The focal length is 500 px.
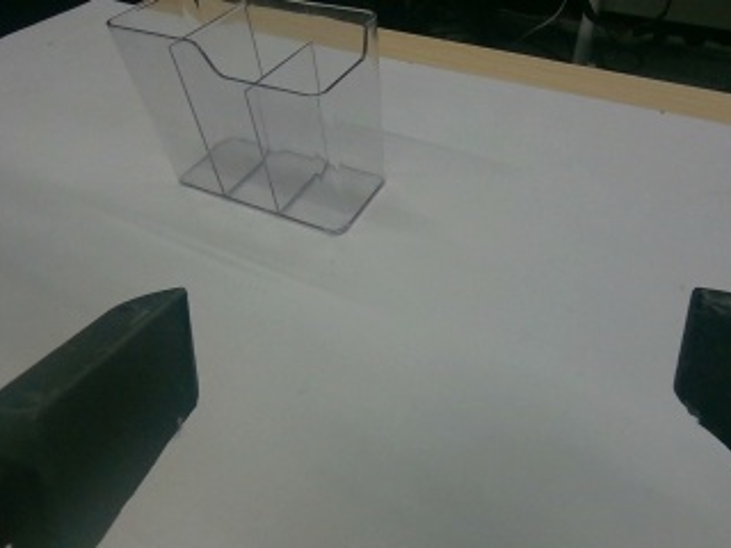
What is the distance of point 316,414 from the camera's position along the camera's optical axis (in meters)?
0.210

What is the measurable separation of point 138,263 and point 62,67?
11.55 inches

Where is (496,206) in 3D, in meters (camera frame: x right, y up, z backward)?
(0.077, 0.040, -0.288)

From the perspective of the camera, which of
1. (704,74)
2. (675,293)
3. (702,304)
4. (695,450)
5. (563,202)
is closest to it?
(702,304)

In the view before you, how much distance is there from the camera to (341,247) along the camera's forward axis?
10.85 inches

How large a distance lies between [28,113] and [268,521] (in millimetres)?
389

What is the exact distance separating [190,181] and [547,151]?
0.756 feet

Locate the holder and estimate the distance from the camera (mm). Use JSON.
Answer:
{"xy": [261, 108], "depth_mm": 238}

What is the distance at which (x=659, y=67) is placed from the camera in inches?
62.24

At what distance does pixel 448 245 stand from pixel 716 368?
0.197 meters

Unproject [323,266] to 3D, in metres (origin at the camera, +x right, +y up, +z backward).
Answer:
(-0.022, 0.004, -0.268)

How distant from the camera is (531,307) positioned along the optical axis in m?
0.238

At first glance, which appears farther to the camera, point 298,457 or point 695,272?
point 695,272

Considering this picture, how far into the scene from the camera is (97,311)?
258mm

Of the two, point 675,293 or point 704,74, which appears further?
point 704,74

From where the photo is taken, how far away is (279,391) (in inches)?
8.61

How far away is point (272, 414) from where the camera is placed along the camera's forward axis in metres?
0.212

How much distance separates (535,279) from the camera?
0.818 ft
